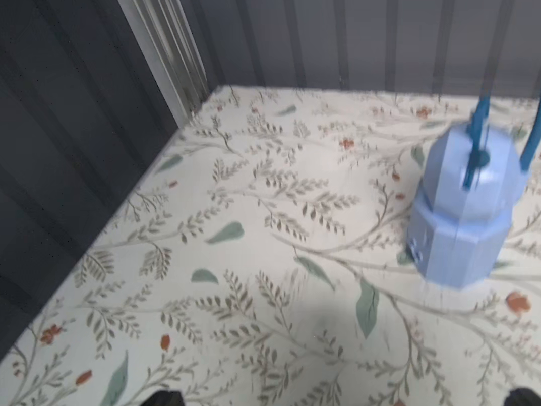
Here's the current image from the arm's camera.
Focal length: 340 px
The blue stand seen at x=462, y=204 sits 16.4 centimetres from the camera.
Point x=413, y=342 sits 19.6 centimetres from the camera.
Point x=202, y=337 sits 23.7 centimetres from the camera.
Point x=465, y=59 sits 35.5 centimetres from the camera.
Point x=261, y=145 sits 36.2 centimetres from the camera.
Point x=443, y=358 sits 18.6 centimetres from the camera.
